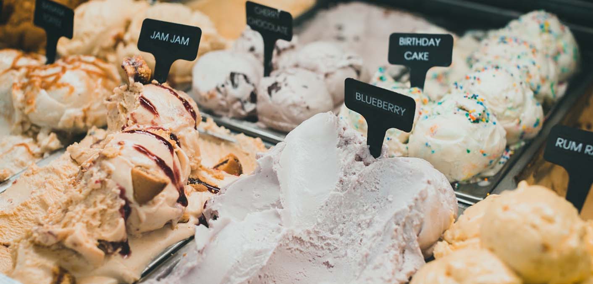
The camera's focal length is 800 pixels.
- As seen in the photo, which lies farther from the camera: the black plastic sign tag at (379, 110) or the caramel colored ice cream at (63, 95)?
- the caramel colored ice cream
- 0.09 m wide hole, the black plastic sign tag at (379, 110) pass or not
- yes
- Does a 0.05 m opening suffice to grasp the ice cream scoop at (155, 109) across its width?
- no
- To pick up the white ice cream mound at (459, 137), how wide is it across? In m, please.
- 0.079 m
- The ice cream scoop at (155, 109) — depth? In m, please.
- 0.639 m
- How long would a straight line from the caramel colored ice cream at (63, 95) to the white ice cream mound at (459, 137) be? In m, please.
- 0.357 m
